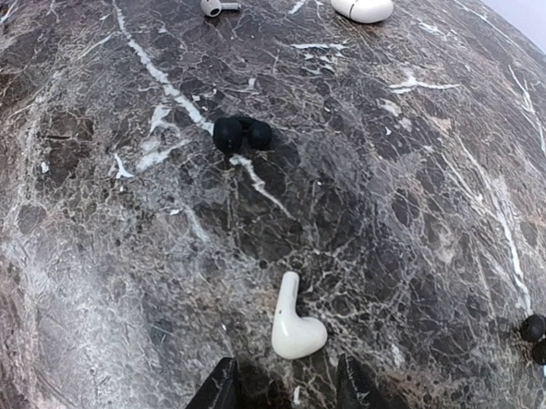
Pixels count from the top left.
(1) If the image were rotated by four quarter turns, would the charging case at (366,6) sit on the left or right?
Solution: right
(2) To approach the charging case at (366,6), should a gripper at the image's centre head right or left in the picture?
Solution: right
